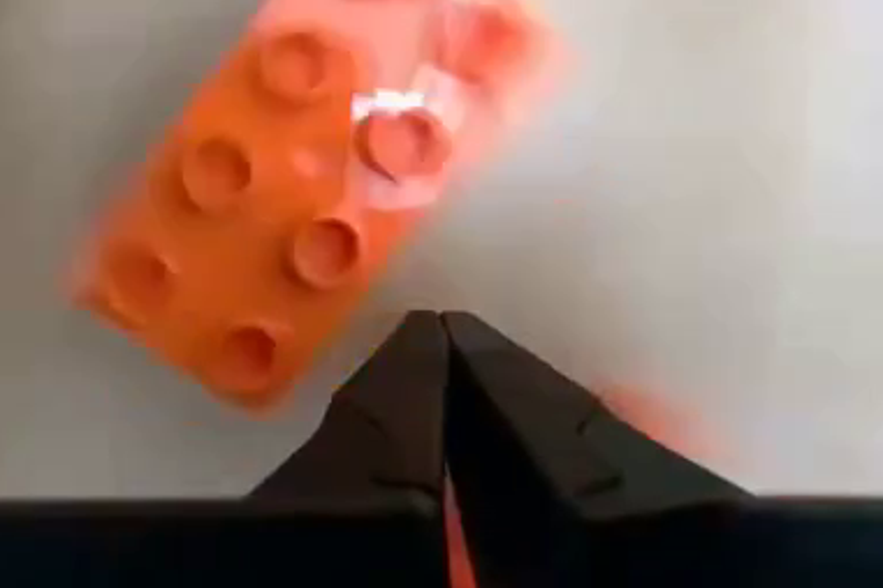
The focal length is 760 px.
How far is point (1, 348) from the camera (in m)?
0.108
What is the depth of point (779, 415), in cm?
13.4
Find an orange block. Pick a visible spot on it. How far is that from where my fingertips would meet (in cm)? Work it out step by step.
Where the fingertips would meet: at (444, 341), depth: about 10.9 cm
Orange block: at (381, 72), depth: about 9.0 cm
Forward = object depth - fingertip depth = 9.0 - 10.9 = -1.9 cm
Right of the fingertips: about -0.9 cm
Down from the fingertips: about -3.5 cm
Total distance = sqrt(forward^2 + right^2 + down^2) = sqrt((-1.9)^2 + (-0.9)^2 + (-3.5)^2) = 4.1 cm
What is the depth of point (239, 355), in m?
0.090
